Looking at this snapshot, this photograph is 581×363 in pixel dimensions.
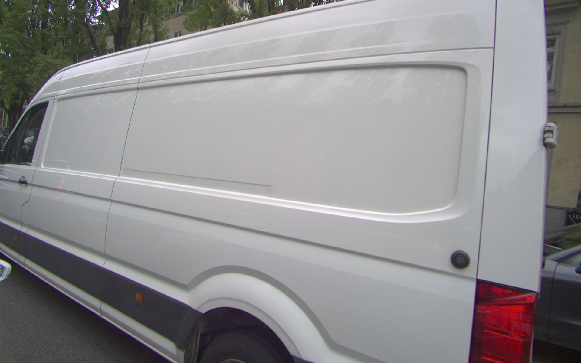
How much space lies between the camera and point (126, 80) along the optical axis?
251 cm

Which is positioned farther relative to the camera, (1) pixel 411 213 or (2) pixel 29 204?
(2) pixel 29 204

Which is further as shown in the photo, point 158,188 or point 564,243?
point 158,188

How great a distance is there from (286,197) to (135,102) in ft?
5.45

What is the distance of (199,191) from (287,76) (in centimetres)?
80

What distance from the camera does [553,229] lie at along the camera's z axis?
3.50 feet

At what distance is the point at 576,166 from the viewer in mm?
1075

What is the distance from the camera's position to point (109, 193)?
234cm

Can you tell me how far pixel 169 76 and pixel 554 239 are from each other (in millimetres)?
2392

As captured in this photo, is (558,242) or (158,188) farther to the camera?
(158,188)

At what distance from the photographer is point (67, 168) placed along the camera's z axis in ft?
9.20

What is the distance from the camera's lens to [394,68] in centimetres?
111

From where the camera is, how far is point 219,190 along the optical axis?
1682 mm

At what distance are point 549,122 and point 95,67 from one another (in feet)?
11.3

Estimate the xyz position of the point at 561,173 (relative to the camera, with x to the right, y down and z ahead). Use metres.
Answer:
(0.93, -0.05, 1.03)

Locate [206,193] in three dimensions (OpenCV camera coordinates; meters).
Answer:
(-0.53, 0.02, 1.87)

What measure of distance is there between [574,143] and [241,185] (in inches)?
51.9

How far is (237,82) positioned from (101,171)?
1567mm

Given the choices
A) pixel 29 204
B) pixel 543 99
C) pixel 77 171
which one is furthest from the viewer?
pixel 29 204

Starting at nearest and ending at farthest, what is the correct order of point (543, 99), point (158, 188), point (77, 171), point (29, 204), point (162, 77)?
point (543, 99) → point (158, 188) → point (162, 77) → point (77, 171) → point (29, 204)

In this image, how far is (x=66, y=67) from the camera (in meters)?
3.25

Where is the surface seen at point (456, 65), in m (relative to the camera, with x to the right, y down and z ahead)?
(0.58, -0.42, 1.05)

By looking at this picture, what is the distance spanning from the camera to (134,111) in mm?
2360
